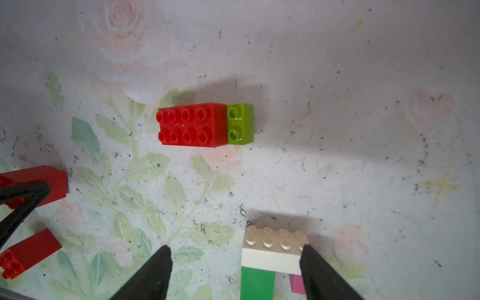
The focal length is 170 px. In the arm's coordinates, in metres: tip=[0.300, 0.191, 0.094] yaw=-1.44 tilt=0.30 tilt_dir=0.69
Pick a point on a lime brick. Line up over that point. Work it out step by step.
Lime brick: pixel (240, 123)
Where the gripper would land: (249, 191)
Gap right in the picture ≈ -0.007 m
Gap up in the picture ≈ 0.065 m
Picture right, in the arm's axes = (cos(yaw), sin(yaw)) = (cos(-1.44), sin(-1.44)) = (0.130, -0.991)
Picture up, in the arm's axes = (-sin(yaw), cos(yaw)) = (0.991, 0.130)
Move = gap right × picture right + gap up × picture up = -0.007 × (0.130, -0.991) + 0.065 × (0.991, 0.130) = (0.064, 0.015) m
Goal = tip + move = (0.300, 0.191) + (0.064, 0.015) = (0.364, 0.206) m
Distance to move = √(0.064² + 0.015²) = 0.066 m
Lined up before the move (within 0.02 m)? 0.066 ≥ 0.02, so no
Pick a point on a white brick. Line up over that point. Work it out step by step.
White brick: pixel (272, 249)
Where the gripper would land: (249, 191)
Gap right in the picture ≈ 0.024 m
Gap up in the picture ≈ -0.038 m
Picture right, in the arm's axes = (cos(yaw), sin(yaw)) = (cos(-1.44), sin(-1.44)) = (0.130, -0.991)
Picture up, in the arm's axes = (-sin(yaw), cos(yaw)) = (0.991, 0.130)
Move = gap right × picture right + gap up × picture up = 0.024 × (0.130, -0.991) + (-0.038) × (0.991, 0.130) = (-0.035, -0.029) m
Goal = tip + move = (0.300, 0.191) + (-0.035, -0.029) = (0.265, 0.162) m
Distance to move = √((-0.035)² + (-0.029)²) = 0.045 m
Lined up before the move (within 0.02 m)? 0.045 ≥ 0.02, so no
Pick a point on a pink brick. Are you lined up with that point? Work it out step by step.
Pink brick: pixel (297, 284)
Where the gripper would land: (249, 191)
Gap right in the picture ≈ 0.048 m
Gap up in the picture ≈ -0.068 m
Picture right, in the arm's axes = (cos(yaw), sin(yaw)) = (cos(-1.44), sin(-1.44)) = (0.130, -0.991)
Picture up, in the arm's axes = (-sin(yaw), cos(yaw)) = (0.991, 0.130)
Move = gap right × picture right + gap up × picture up = 0.048 × (0.130, -0.991) + (-0.068) × (0.991, 0.130) = (-0.061, -0.056) m
Goal = tip + move = (0.300, 0.191) + (-0.061, -0.056) = (0.239, 0.135) m
Distance to move = √((-0.061)² + (-0.056)²) = 0.083 m
Lined up (within 0.02 m)? 0.083 ≥ 0.02, so no
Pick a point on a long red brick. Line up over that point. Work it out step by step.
Long red brick: pixel (192, 124)
Where the gripper would land: (249, 191)
Gap right in the picture ≈ -0.046 m
Gap up in the picture ≈ 0.065 m
Picture right, in the arm's axes = (cos(yaw), sin(yaw)) = (cos(-1.44), sin(-1.44)) = (0.130, -0.991)
Picture up, in the arm's axes = (-sin(yaw), cos(yaw)) = (0.991, 0.130)
Move = gap right × picture right + gap up × picture up = -0.046 × (0.130, -0.991) + 0.065 × (0.991, 0.130) = (0.058, 0.054) m
Goal = tip + move = (0.300, 0.191) + (0.058, 0.054) = (0.358, 0.245) m
Distance to move = √(0.058² + 0.054²) = 0.079 m
Lined up before the move (within 0.02 m)? 0.079 ≥ 0.02, so no
